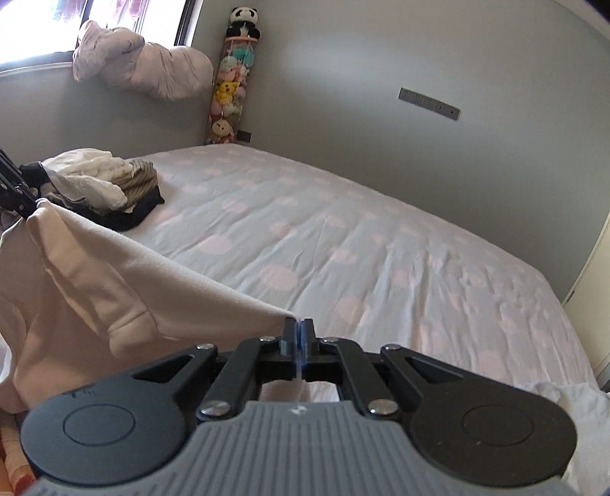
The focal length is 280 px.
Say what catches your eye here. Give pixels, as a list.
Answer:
- sweatshirt (114, 275)

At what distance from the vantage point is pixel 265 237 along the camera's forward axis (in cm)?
64.3

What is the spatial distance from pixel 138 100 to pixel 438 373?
2.051 m

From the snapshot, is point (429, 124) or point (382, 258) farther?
point (429, 124)

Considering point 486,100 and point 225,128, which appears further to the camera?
point 225,128

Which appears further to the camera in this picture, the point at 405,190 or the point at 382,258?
the point at 405,190

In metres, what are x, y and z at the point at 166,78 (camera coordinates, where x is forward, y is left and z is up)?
(1.440, 0.866, 1.159)

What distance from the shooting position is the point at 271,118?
211.6 centimetres

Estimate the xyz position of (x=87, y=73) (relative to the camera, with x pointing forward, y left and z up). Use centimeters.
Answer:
(89.9, 106.9, 92.1)

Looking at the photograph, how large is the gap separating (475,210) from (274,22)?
2.169m

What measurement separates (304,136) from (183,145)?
0.978 metres

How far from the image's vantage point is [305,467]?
0.132 feet

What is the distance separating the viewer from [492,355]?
1.517 feet

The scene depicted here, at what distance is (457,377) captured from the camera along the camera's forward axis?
0.216 ft

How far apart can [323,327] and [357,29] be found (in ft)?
7.012

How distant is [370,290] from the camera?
0.565 m

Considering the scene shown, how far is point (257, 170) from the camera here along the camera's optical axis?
3.496 feet

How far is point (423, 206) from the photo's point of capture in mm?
1885
